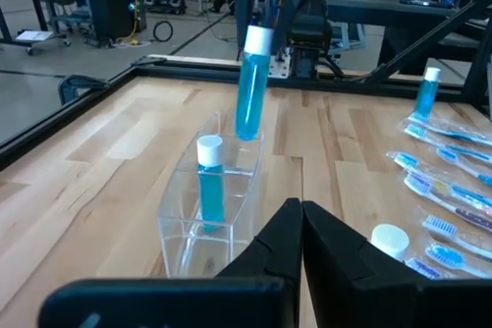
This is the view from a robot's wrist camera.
Sweeping your gaze up the frame from its lower edge, which would you notice first, the white-capped blue bottle located at x=256, y=51 or the cap located at x=390, y=238?
The cap.
If the arm swaps the places of the white-capped blue bottle located at x=256, y=51 and the cap located at x=390, y=238, which way does the white-capped blue bottle located at x=256, y=51 travel in the image, left or right?
Right.
If the robot must leave behind whichever item appears nearer the top of the photo, which of the white-capped blue bottle located at x=256, y=51 or the cap located at x=390, y=238 does it take?
The cap.
For a vector drawn from the white-capped blue bottle located at x=256, y=51 to the cap located at x=390, y=238 in image coordinates, does its horizontal component point left or right?
Right.
